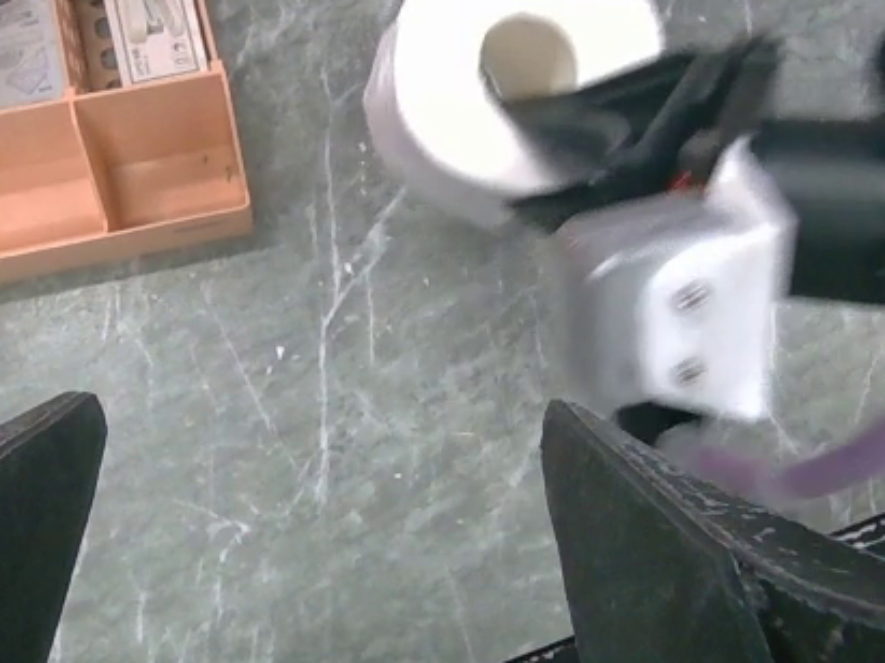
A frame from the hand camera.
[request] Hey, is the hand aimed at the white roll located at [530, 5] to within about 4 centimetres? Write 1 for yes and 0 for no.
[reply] 0
